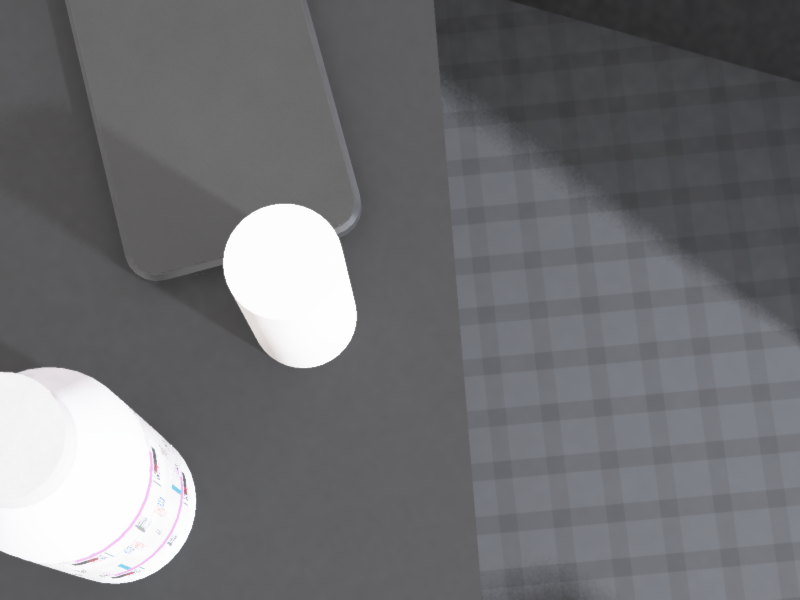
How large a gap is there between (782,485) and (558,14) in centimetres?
24.0

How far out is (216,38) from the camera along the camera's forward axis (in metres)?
0.53

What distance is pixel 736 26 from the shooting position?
0.71 metres

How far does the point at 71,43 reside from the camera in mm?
536

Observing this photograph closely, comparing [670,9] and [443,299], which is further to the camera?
[670,9]

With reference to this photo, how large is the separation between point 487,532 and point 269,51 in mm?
269

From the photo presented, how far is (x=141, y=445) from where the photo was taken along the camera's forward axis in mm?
412

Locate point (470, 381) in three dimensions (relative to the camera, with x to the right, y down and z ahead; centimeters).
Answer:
(3.1, 3.6, 72.1)

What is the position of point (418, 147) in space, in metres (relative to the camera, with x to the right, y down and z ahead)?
(0.006, -0.049, 0.523)

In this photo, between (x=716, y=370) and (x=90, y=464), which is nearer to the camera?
(x=90, y=464)

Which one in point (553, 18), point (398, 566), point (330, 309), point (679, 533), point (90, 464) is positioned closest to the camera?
point (90, 464)

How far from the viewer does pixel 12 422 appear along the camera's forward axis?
1.210 feet

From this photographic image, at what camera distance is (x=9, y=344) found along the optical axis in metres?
0.51

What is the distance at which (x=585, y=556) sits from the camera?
0.70 m

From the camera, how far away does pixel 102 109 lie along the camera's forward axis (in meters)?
0.52

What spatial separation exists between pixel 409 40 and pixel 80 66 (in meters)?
0.11

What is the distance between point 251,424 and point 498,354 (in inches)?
9.37
